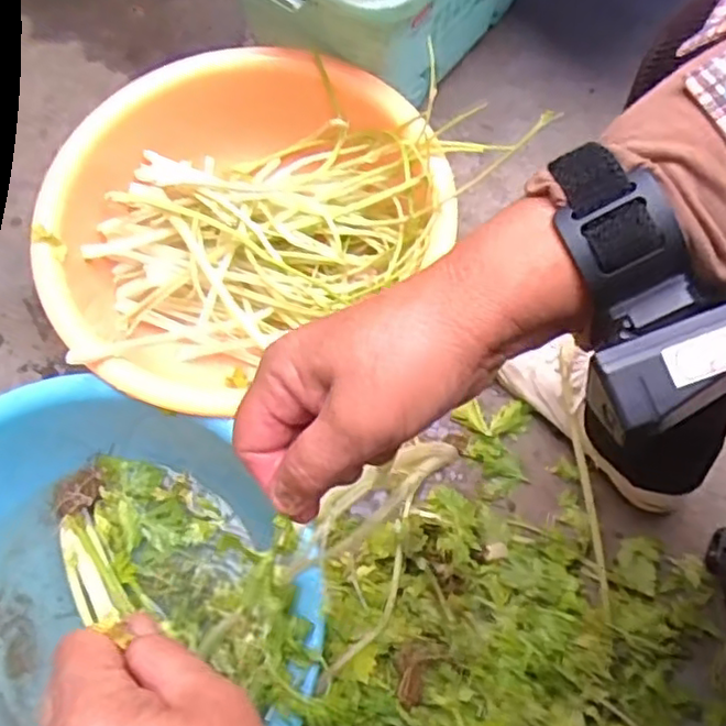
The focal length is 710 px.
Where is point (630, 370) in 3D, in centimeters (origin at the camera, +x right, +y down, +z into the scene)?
(9.5, 0.3, 25.4)

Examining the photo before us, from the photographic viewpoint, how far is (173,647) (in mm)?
277

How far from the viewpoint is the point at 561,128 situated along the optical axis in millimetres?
818

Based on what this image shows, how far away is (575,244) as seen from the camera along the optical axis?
0.254 meters

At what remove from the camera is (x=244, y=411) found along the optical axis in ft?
0.952

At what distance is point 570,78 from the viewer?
841 mm

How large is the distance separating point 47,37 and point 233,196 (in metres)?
0.407

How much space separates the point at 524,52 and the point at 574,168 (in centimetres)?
65.8

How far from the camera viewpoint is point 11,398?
0.602 metres

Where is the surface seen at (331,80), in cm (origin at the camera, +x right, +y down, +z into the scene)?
(-3.1, -27.9, 70.6)

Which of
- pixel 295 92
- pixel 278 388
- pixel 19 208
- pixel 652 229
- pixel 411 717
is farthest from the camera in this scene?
pixel 19 208

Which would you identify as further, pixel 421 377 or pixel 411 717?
pixel 411 717

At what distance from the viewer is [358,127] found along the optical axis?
0.734 meters

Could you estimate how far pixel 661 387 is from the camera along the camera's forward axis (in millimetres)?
251

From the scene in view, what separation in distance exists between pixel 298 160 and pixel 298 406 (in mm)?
519

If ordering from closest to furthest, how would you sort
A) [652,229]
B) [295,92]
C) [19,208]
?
[652,229]
[295,92]
[19,208]

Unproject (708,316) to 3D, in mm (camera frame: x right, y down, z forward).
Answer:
(123, -17, 254)

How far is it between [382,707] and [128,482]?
302mm

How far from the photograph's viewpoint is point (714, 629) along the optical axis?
2.063 feet

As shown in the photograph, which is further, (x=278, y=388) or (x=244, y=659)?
(x=244, y=659)

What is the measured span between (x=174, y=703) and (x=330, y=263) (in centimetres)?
54.7

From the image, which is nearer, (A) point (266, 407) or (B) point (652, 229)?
(B) point (652, 229)

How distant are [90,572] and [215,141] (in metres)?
0.453
